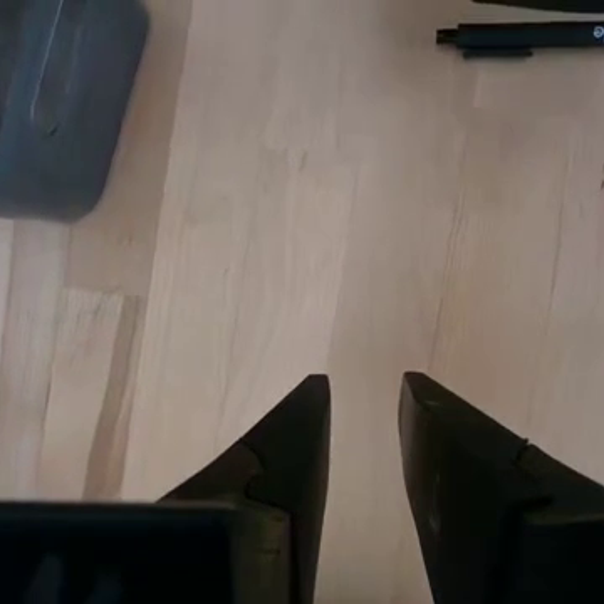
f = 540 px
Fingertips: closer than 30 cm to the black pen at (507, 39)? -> Yes
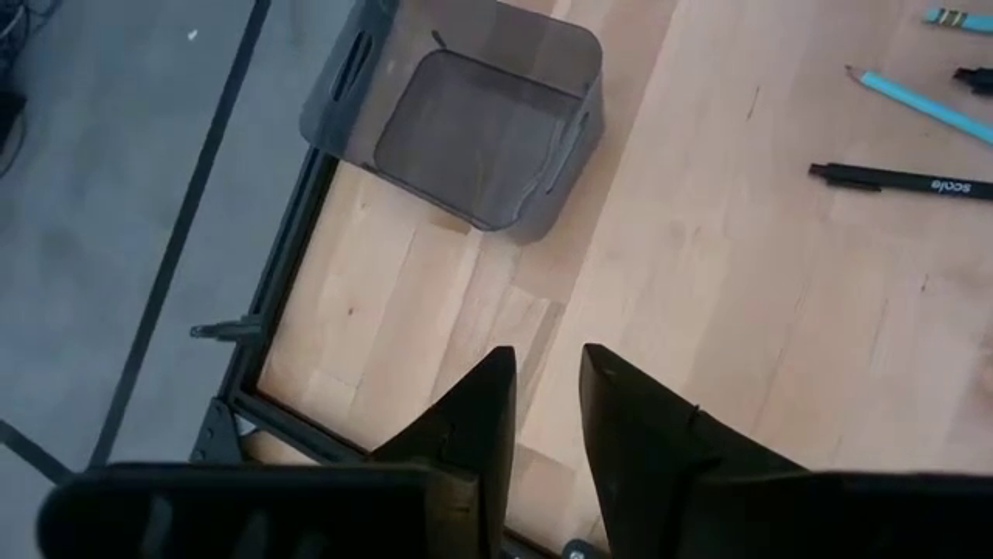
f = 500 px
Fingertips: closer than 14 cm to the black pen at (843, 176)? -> No
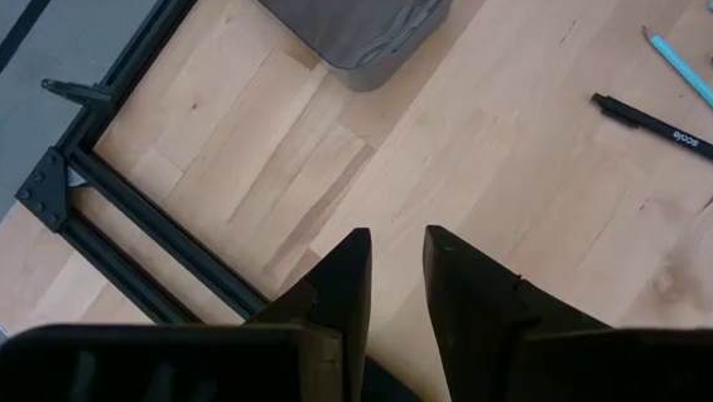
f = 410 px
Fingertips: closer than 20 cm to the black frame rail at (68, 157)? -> No
